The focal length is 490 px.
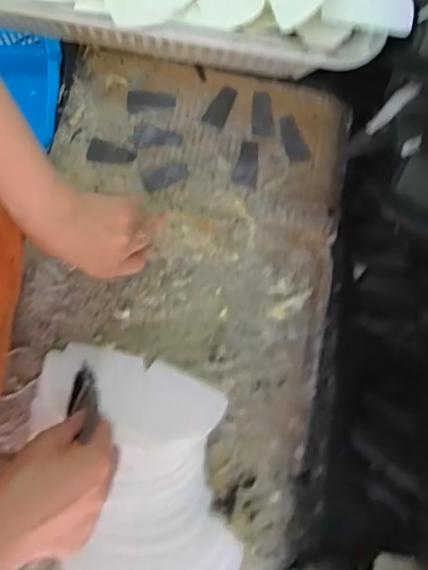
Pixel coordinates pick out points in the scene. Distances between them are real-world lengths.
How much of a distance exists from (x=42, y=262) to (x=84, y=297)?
5.9cm

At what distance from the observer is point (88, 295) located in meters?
0.55

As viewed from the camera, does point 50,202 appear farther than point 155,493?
No

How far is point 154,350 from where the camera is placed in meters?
0.55

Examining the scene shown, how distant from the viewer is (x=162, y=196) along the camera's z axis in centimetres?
54.8

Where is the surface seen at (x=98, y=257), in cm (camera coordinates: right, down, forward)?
(-10.9, -3.1, 46.0)

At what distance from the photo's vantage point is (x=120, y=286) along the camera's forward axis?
54.9cm

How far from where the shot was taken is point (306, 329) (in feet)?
1.88

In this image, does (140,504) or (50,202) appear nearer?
(50,202)

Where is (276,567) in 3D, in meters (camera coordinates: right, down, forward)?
(0.050, 0.245, 0.585)

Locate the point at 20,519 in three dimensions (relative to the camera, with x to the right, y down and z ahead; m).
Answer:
(-0.137, 0.149, 0.393)

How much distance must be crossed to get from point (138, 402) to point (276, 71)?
1.273 feet

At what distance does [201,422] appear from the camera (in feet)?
1.78

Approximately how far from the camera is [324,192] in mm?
563

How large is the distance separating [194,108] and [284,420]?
0.34 m

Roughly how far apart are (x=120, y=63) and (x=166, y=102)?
0.07 m

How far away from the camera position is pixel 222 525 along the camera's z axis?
0.56 metres

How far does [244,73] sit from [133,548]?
19.43 inches

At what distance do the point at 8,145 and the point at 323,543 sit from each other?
18.98 inches

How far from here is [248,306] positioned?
0.57 m
